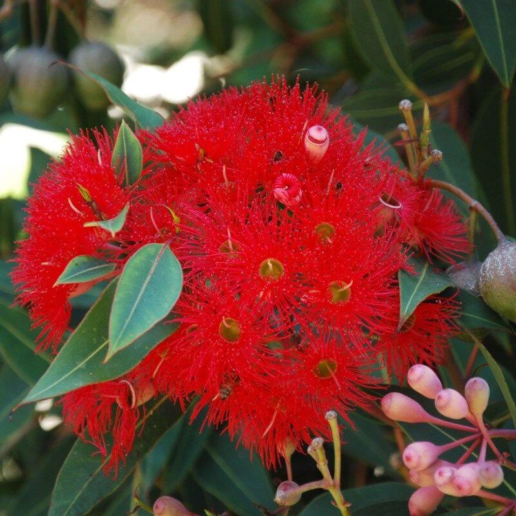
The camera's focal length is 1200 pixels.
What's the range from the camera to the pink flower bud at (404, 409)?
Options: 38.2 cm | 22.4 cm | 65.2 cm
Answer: 38.2 cm
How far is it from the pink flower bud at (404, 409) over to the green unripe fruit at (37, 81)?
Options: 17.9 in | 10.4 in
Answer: 10.4 in
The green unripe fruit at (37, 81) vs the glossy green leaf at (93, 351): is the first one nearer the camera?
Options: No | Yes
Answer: No
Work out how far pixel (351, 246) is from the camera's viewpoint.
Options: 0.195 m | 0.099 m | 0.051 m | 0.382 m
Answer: 0.382 m
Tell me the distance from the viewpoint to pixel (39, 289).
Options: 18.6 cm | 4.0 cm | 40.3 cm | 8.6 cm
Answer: 40.3 cm
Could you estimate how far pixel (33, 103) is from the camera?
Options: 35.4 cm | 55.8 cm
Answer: 55.8 cm
